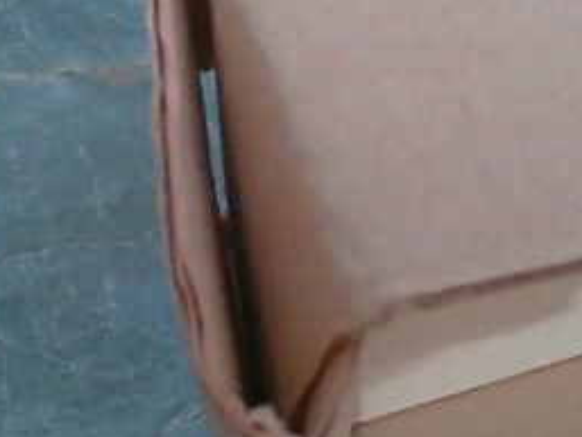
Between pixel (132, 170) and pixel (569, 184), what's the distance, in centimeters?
22

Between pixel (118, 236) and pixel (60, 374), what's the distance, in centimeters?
4

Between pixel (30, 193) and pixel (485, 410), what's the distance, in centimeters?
15

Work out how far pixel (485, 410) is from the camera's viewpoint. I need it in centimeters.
14

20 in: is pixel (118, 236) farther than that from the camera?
no

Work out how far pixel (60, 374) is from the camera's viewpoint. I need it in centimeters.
22

